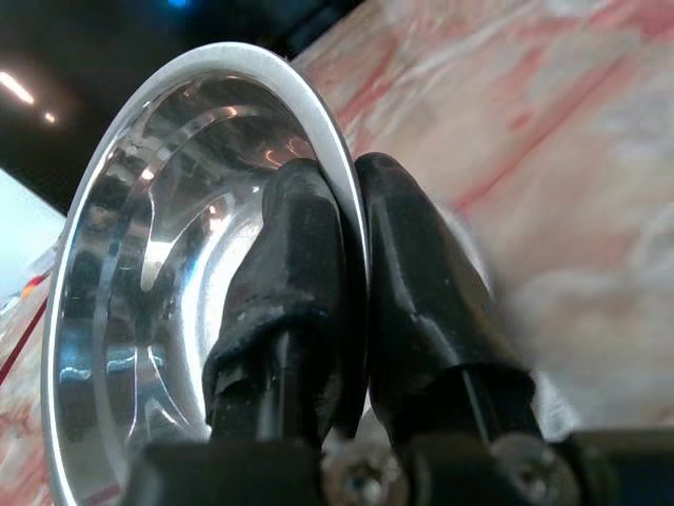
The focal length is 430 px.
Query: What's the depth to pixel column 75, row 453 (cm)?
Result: Its depth is about 14.3 cm.
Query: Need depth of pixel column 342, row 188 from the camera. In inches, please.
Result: Roughly 3.0 in.
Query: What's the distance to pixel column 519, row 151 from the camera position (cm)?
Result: The camera is 24.4 cm from pixel column 519, row 151.
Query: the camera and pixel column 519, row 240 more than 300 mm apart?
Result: No
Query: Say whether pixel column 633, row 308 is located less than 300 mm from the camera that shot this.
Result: Yes
